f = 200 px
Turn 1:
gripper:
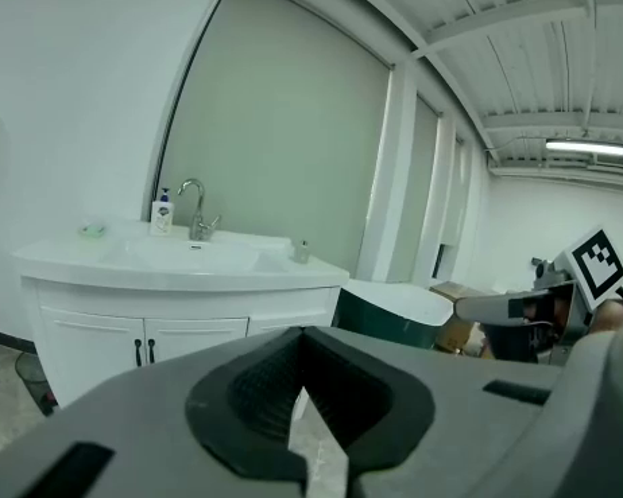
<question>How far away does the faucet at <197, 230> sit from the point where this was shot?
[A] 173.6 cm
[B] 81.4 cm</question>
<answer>B</answer>
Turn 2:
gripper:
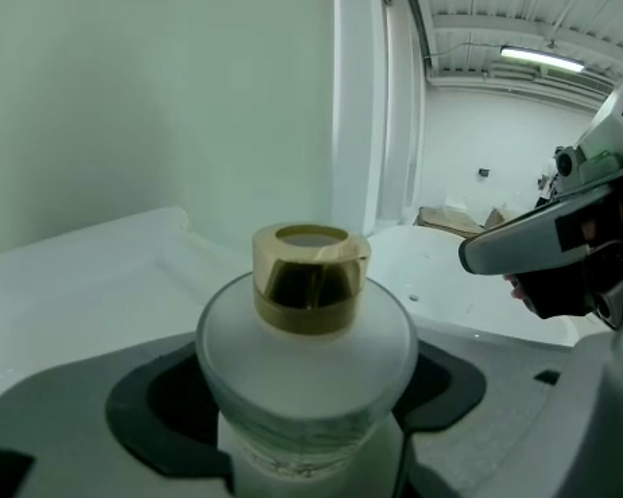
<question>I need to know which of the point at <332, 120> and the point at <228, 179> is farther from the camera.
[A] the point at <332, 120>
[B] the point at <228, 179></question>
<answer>A</answer>
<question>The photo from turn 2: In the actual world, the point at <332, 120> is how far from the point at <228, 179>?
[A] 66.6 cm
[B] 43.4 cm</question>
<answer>A</answer>
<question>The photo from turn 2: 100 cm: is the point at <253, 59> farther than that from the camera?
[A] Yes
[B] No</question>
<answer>B</answer>
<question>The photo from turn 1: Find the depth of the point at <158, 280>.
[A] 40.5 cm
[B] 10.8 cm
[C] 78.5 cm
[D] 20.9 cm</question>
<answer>A</answer>
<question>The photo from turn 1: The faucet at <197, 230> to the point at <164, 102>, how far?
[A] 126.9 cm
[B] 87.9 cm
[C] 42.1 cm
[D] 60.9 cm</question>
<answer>D</answer>
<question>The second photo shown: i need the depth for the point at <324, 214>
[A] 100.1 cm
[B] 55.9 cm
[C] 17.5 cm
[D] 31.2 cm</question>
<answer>A</answer>
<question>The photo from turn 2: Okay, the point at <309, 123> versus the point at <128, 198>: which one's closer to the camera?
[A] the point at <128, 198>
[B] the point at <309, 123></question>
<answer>A</answer>
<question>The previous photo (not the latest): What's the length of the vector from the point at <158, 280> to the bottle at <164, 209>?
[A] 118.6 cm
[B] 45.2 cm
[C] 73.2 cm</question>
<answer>B</answer>
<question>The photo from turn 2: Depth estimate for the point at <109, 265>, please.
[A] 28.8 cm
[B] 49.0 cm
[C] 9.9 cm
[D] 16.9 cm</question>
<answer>D</answer>
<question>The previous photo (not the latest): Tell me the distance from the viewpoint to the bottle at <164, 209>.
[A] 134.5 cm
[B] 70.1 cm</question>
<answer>B</answer>
